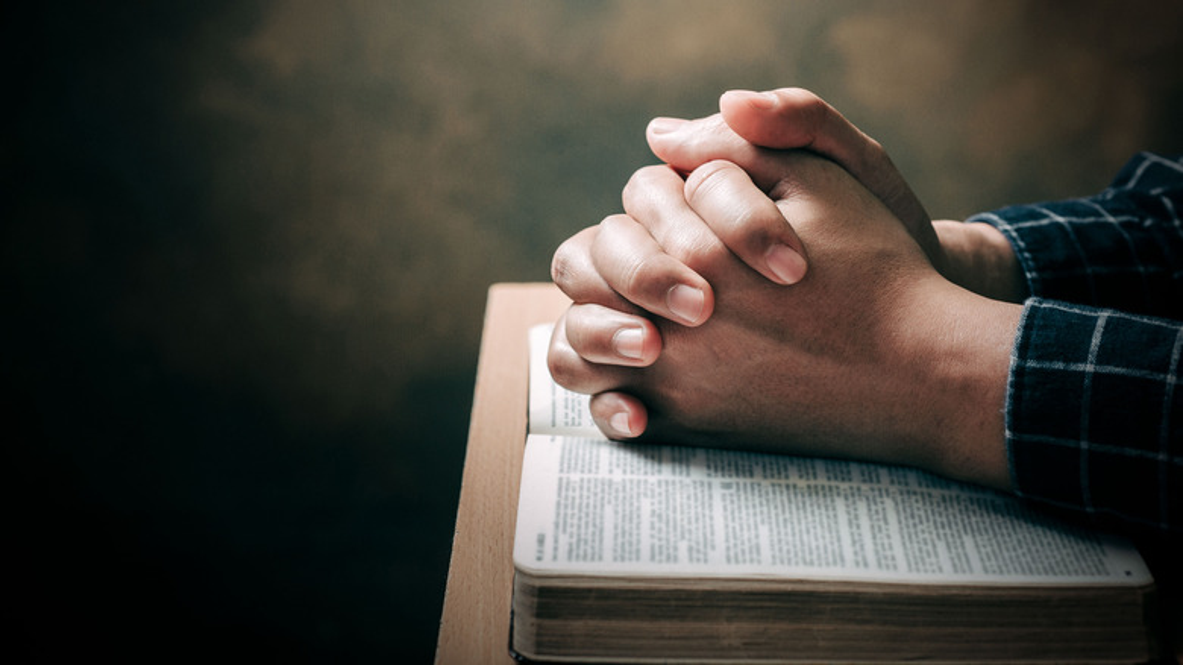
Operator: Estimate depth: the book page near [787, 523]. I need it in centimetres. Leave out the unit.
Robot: 34.4
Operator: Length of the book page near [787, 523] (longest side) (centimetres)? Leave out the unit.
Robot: 20.0
